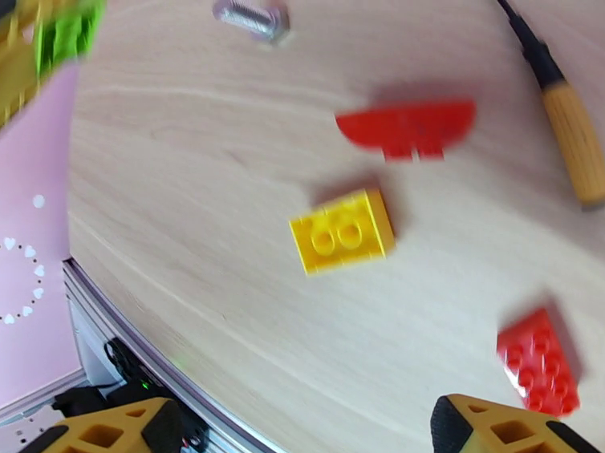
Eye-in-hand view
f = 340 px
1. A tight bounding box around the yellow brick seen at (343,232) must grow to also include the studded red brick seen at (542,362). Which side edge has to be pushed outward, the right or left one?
right
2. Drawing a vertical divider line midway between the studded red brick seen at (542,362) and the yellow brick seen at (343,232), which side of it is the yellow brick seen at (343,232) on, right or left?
left
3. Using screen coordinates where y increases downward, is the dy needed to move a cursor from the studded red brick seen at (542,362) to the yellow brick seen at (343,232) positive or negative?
negative
